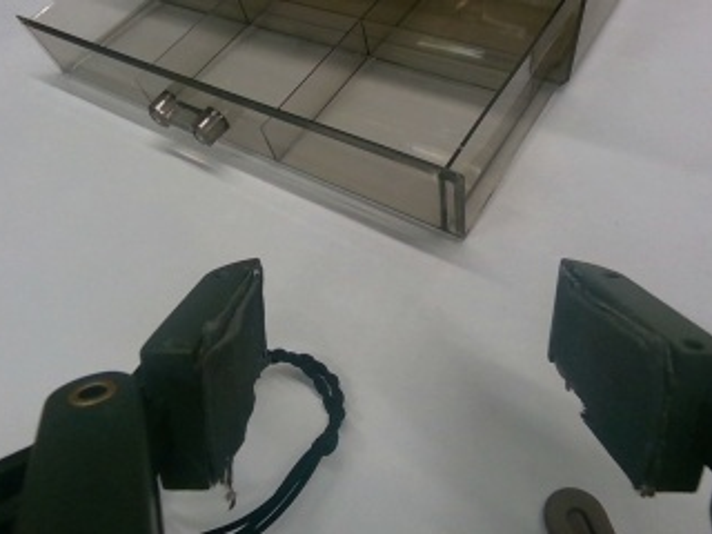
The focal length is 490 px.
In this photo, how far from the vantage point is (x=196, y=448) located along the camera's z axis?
0.220 ft

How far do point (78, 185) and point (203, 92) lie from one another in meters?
0.071

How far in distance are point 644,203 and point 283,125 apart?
11.8 cm

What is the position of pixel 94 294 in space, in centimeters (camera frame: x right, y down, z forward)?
(-9.0, 1.0, 16.9)

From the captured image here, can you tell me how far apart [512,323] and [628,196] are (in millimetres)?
59

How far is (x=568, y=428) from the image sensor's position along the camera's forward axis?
12.0 centimetres

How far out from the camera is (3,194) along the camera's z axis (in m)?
0.206

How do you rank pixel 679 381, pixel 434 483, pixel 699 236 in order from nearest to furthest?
pixel 679 381, pixel 434 483, pixel 699 236

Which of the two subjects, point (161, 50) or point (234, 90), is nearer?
point (234, 90)

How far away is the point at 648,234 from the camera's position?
144mm

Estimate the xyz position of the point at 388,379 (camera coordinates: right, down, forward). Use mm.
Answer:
(9, 31, 135)

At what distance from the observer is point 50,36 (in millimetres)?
221

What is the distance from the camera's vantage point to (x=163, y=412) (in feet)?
0.216

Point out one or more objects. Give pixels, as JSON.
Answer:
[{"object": "black cord", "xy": [328, 441]}]

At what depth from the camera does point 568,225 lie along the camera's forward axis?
15.0cm

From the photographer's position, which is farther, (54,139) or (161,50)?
(161,50)

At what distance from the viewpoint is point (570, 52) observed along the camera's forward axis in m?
0.170

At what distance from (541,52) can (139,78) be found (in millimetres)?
157
